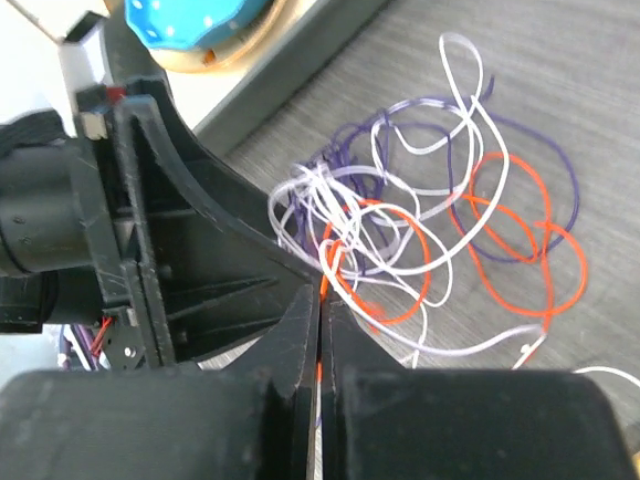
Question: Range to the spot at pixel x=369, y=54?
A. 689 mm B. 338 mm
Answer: B

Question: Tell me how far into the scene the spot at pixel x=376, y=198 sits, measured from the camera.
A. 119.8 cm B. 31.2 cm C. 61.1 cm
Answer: B

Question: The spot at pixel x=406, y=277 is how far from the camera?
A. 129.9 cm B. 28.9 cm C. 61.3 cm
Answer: B

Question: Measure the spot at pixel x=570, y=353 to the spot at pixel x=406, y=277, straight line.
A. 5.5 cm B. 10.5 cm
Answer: B

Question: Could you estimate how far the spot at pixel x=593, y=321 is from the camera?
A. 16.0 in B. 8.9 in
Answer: B

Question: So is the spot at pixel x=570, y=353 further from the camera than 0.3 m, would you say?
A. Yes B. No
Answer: B

